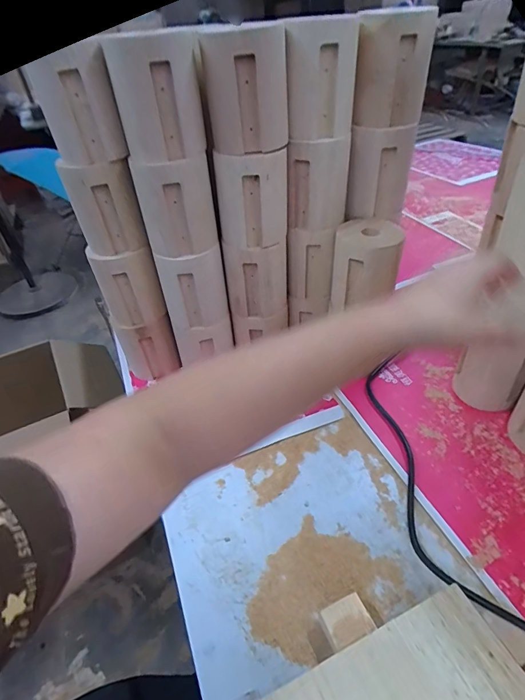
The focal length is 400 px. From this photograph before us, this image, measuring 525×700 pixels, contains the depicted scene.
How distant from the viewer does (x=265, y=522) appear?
420 mm

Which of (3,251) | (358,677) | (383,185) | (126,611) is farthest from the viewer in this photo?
(3,251)

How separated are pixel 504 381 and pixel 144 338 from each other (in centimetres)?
45.5

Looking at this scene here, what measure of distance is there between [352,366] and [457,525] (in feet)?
0.78

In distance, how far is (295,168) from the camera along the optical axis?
1.488ft

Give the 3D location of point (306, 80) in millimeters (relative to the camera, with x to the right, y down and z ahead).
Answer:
(45, -275, 411)

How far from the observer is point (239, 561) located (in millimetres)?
391

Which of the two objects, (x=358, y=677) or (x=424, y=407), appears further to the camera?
(x=424, y=407)

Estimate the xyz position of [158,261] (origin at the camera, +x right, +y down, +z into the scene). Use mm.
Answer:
(-119, -101, 458)

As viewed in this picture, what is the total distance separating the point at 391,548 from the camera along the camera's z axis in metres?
0.39

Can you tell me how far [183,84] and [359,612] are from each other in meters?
0.50

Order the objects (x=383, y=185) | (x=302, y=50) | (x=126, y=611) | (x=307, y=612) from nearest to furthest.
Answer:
(x=307, y=612), (x=302, y=50), (x=383, y=185), (x=126, y=611)

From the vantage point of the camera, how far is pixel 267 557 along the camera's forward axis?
0.39 metres

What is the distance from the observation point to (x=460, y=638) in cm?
30.9

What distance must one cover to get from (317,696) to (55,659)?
0.93m

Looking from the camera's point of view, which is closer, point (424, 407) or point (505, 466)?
point (505, 466)

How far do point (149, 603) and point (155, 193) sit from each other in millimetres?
1000

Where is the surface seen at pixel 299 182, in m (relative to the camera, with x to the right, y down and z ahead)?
(0.043, -0.194, 0.463)

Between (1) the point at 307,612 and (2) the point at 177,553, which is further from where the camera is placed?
(2) the point at 177,553

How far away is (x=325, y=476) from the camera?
456 millimetres

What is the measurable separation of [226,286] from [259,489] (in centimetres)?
24.6

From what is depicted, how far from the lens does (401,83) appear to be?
43.1cm

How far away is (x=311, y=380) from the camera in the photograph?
0.944 feet
